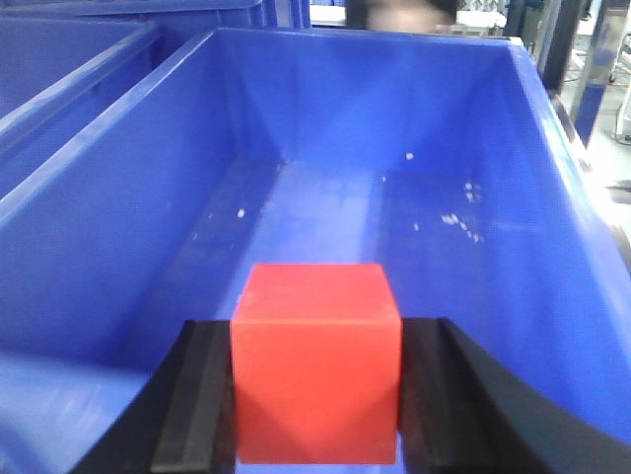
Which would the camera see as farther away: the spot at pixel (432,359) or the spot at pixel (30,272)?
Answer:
The spot at pixel (30,272)
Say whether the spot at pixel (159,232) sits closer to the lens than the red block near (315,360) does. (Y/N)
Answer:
N
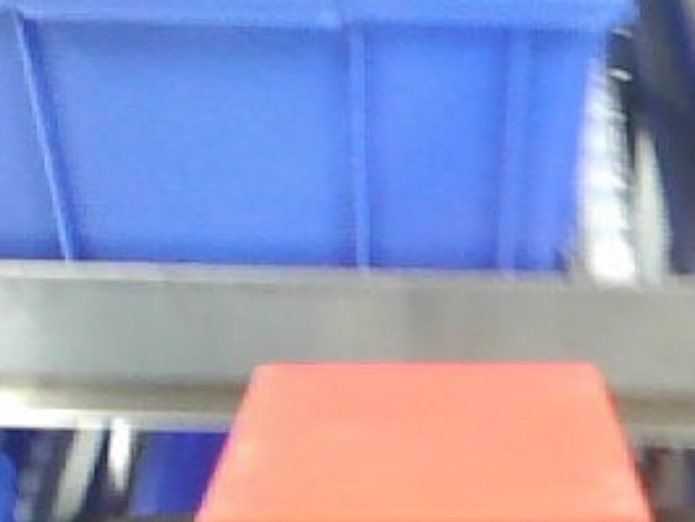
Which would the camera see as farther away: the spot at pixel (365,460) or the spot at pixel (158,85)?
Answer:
The spot at pixel (158,85)
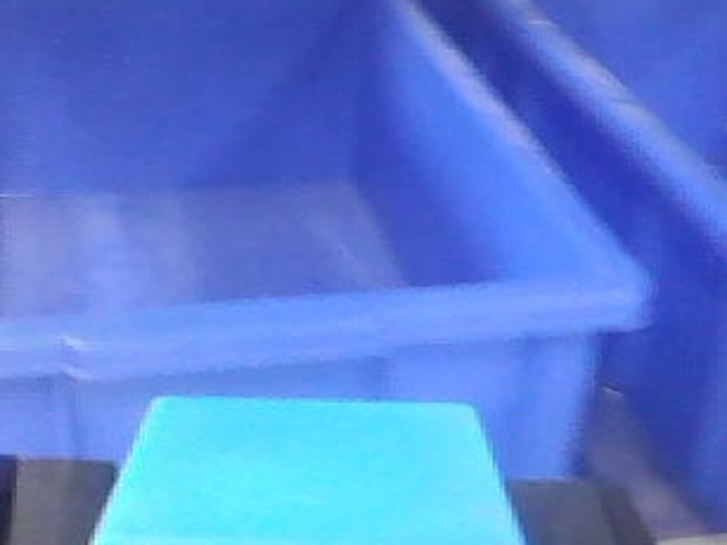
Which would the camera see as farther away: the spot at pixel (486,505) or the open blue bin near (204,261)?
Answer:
The open blue bin near (204,261)
